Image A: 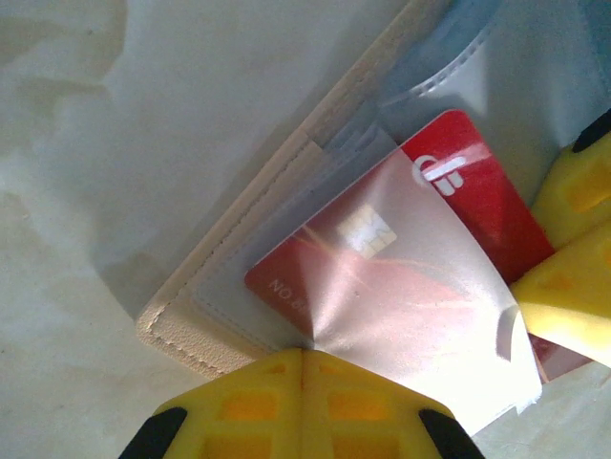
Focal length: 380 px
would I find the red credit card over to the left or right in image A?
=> Right
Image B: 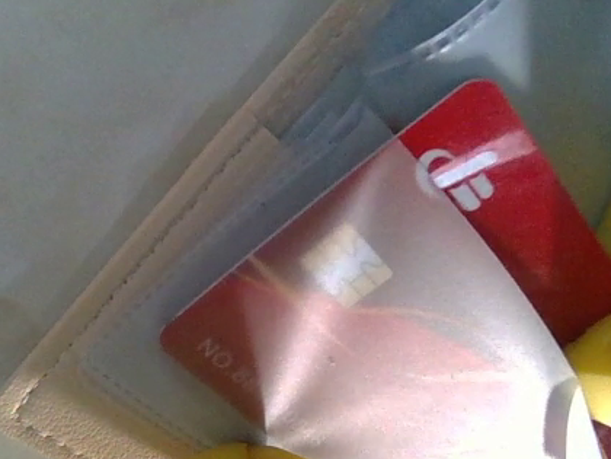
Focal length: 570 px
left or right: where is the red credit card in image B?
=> Right
